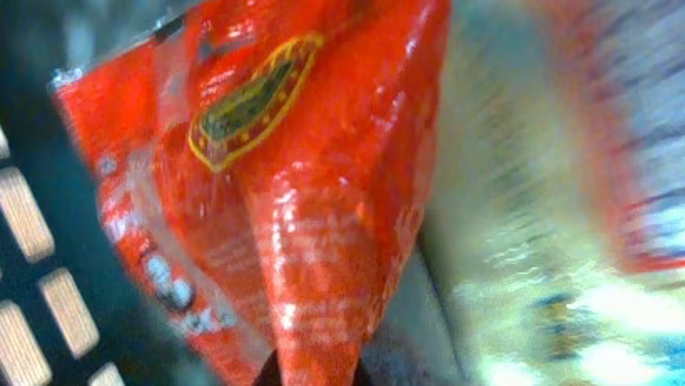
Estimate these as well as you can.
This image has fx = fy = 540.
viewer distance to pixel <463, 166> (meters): 0.153
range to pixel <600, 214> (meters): 0.146
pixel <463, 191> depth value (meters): 0.154
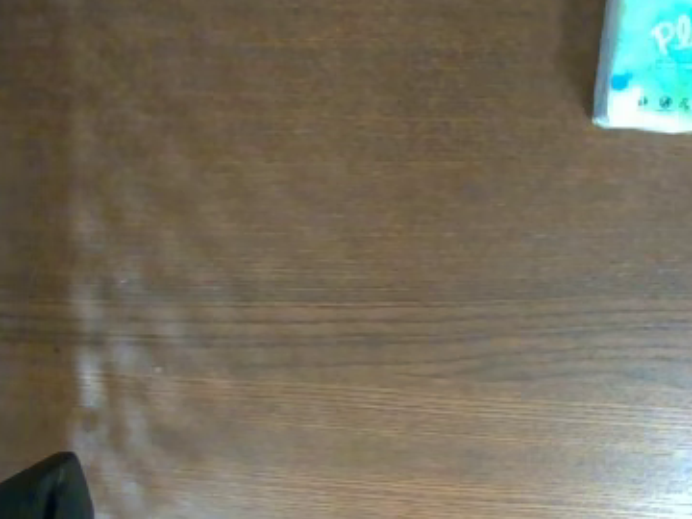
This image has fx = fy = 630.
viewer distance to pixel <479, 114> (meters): 0.265
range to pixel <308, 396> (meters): 0.301
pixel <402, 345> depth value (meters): 0.289
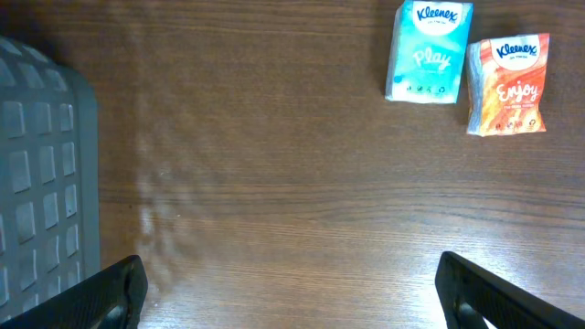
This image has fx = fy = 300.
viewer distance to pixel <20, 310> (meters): 0.210
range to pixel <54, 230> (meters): 0.243
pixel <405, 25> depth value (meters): 0.230
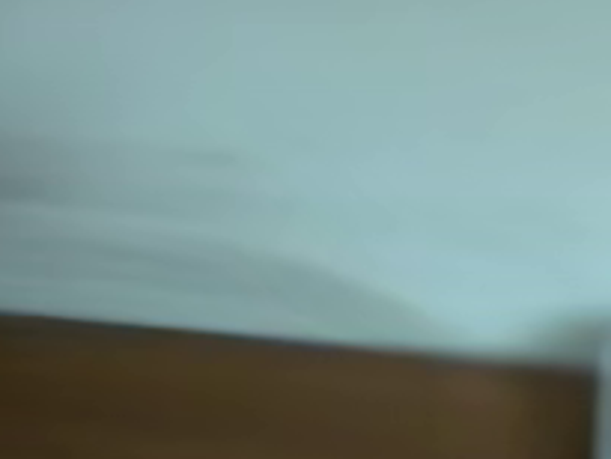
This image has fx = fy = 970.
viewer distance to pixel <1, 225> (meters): 0.623
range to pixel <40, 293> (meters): 0.676
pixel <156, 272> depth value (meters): 0.641
